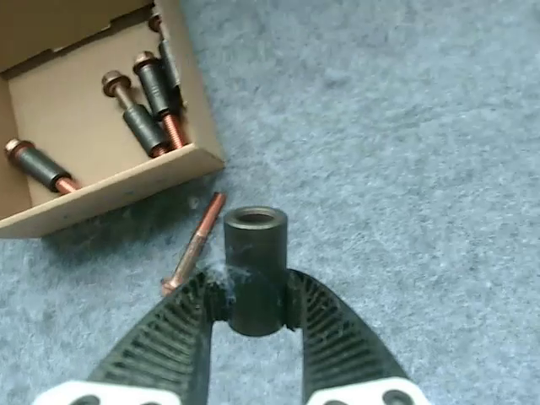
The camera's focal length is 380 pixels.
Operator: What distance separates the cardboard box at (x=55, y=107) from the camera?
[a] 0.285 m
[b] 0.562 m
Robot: a
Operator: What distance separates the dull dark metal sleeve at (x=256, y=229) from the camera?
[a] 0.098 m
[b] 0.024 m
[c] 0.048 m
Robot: a
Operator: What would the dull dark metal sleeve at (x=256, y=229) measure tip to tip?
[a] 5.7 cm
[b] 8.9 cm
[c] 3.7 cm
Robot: c
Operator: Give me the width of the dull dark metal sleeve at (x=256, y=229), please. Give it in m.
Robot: 0.016 m
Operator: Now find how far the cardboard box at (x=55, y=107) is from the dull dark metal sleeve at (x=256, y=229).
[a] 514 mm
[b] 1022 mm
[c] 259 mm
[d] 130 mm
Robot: c
